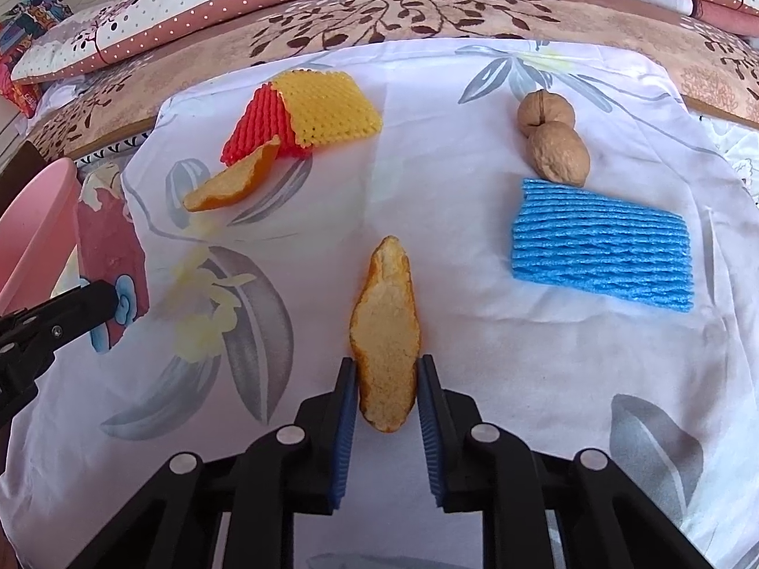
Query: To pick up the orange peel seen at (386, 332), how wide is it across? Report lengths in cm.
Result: 2.6cm
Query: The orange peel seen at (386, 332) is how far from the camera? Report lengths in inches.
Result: 4.9in
